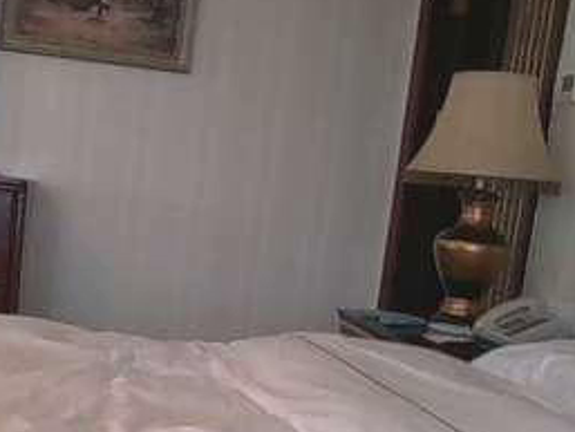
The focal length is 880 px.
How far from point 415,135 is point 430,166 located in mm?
1275

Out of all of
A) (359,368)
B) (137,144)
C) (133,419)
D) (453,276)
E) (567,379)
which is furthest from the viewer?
(137,144)

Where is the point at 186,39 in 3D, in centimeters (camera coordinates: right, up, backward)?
(-43.3, 74.0, -376.5)

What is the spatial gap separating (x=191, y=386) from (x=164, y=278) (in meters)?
2.400

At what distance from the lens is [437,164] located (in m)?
2.631

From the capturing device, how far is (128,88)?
3720 millimetres

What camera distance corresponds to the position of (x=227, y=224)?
3.853 m

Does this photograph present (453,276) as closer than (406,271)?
Yes

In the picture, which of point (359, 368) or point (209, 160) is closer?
point (359, 368)

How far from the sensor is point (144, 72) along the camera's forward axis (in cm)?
373.4

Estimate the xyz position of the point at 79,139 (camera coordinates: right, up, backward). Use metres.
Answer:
(-0.881, 0.324, -3.674)

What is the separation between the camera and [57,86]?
3640mm

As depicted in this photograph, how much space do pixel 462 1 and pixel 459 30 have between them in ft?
0.383

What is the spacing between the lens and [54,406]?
1.152m

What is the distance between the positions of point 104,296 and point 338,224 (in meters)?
1.083

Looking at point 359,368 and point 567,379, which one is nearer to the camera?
point 359,368

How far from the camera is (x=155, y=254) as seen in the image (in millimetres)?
3778

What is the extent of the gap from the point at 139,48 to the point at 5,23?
0.563 meters

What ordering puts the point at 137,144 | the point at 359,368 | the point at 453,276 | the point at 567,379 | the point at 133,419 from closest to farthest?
1. the point at 133,419
2. the point at 359,368
3. the point at 567,379
4. the point at 453,276
5. the point at 137,144

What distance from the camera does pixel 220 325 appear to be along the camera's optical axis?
3.864 m

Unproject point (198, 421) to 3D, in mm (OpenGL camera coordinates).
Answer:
(-120, -277, -1160)

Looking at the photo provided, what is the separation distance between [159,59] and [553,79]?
1613mm

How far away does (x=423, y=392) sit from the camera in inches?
49.51
